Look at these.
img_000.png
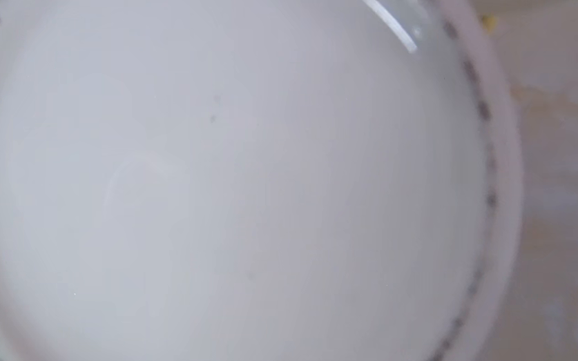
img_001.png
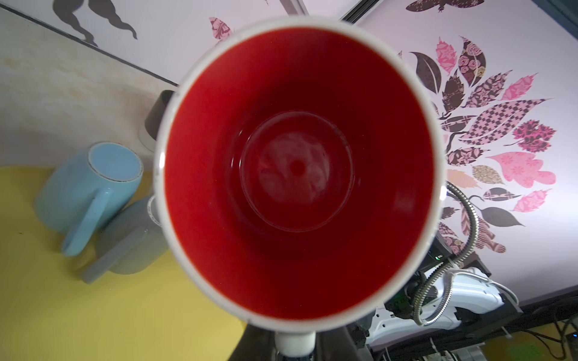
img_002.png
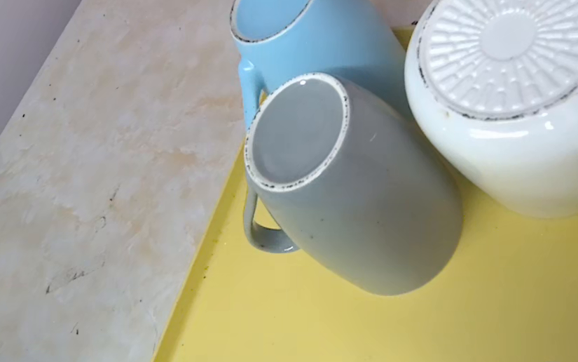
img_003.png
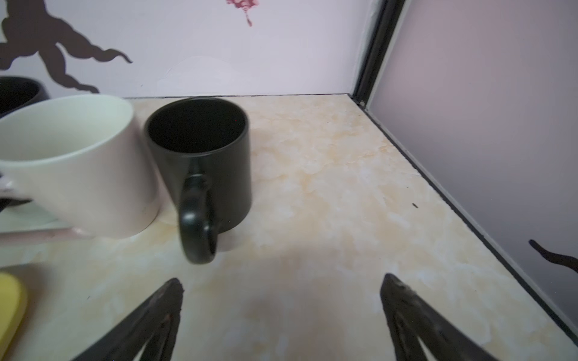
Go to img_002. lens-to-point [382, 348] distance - 246 mm.
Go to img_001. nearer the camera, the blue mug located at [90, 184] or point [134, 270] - The blue mug located at [90, 184].
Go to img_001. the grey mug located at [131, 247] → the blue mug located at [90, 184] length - 79 mm.
